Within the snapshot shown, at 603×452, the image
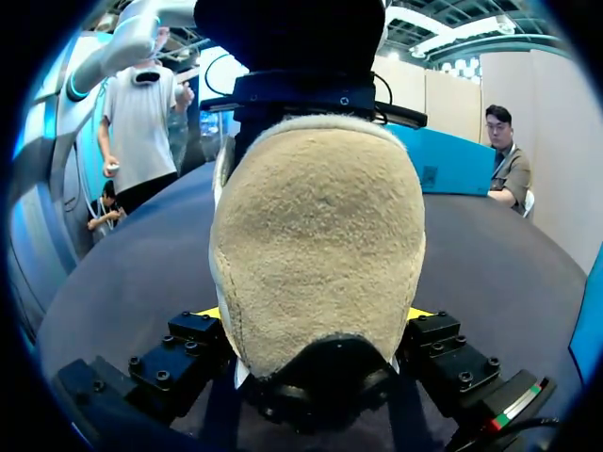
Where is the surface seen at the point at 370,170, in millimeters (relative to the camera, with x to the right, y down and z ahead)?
(16, -17, 52)

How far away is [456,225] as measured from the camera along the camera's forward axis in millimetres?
251

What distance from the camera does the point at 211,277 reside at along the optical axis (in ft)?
0.541

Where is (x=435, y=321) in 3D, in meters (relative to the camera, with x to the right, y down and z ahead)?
(0.052, 0.039, 0.068)

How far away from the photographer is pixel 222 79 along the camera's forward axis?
4.136ft

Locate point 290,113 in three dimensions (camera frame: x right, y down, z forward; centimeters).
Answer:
(-1.3, -6.5, 9.5)

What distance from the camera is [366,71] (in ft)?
0.252

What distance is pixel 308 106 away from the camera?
9.0 cm

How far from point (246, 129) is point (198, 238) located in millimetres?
178

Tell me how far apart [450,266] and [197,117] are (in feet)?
7.889

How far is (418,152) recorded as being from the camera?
0.337m

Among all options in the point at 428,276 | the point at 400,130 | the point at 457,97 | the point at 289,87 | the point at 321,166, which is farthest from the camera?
the point at 457,97

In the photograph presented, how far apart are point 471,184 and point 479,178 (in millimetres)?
37

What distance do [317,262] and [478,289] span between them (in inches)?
7.28

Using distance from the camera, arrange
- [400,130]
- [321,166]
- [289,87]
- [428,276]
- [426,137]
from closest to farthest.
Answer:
[321,166] → [289,87] → [428,276] → [426,137] → [400,130]

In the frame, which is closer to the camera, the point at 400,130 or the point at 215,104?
the point at 215,104

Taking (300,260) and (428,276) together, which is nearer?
(300,260)

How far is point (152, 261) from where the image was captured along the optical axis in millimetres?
178

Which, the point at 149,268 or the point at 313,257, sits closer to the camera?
the point at 313,257

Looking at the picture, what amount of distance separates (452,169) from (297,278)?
1.528 ft

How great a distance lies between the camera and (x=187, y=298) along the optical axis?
140mm

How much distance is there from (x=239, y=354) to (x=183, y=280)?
0.137 metres

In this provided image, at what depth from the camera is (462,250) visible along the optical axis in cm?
19.6
